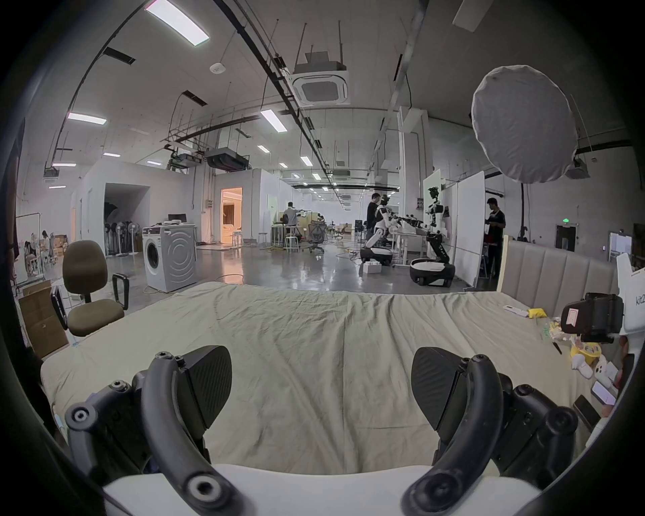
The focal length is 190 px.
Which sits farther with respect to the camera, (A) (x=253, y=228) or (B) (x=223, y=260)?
(A) (x=253, y=228)

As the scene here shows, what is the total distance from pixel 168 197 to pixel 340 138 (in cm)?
709.4

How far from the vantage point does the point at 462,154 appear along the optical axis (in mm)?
5685

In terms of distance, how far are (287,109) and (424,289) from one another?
508.0cm

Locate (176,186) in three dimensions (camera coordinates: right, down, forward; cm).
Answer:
(-565.0, -281.4, 566.6)

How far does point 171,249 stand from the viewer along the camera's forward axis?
1.900 metres

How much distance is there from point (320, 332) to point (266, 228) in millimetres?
7061

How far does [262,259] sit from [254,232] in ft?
8.897

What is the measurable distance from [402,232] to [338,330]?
3.709m

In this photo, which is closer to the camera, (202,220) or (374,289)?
(374,289)

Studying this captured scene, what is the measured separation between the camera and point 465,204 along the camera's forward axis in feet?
8.487

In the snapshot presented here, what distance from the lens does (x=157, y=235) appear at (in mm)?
1721

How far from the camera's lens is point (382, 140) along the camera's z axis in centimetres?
604.7

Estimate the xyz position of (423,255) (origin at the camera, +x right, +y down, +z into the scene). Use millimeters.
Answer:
(2690, -82, 4658)

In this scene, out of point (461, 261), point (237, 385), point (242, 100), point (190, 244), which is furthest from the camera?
point (242, 100)

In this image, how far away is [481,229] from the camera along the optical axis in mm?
2099

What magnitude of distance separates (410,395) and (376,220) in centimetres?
400.1

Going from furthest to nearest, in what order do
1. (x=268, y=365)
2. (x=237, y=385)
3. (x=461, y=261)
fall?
(x=461, y=261) > (x=268, y=365) > (x=237, y=385)

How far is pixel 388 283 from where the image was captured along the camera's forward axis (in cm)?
285.0

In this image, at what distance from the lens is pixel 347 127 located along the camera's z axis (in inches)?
240.50

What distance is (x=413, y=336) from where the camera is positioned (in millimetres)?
579

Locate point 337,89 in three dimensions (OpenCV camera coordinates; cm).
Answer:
(25.3, -292.4, 245.7)

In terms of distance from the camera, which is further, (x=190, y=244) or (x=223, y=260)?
(x=223, y=260)
